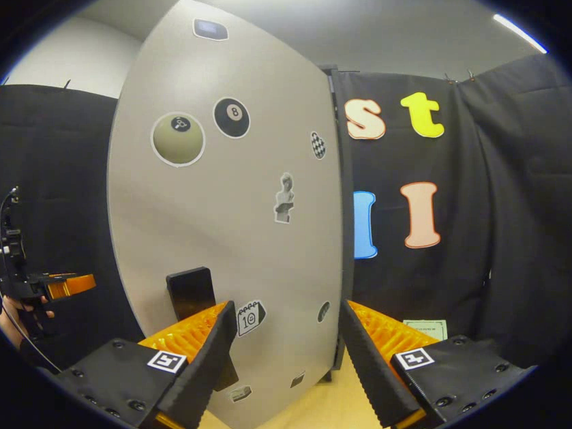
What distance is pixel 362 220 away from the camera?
855 mm

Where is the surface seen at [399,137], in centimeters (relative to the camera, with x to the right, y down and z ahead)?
(52.2, -39.9, 84.0)

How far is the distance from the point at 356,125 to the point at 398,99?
0.321 metres

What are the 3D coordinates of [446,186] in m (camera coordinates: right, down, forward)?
(0.724, -0.141, 0.776)

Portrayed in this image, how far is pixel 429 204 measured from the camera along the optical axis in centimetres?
80.1

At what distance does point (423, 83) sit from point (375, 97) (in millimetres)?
368

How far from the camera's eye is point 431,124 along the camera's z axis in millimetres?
801

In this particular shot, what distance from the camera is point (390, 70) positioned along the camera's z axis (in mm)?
883

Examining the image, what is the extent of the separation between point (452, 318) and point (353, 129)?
1.158m

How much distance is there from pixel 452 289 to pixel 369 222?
0.582m

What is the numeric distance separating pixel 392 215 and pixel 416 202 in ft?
0.424

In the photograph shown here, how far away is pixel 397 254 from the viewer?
83.5cm

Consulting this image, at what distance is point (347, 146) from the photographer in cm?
40.1

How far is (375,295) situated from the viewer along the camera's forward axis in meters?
0.857

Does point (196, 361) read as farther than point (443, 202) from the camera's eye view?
No

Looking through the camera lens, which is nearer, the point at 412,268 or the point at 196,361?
the point at 196,361

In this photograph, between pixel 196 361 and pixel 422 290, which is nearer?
pixel 196 361

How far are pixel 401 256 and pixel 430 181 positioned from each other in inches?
15.65

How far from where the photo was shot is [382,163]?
2.799 ft

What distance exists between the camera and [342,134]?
1.310 ft

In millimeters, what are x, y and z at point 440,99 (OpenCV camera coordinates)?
(826, -696, 784)
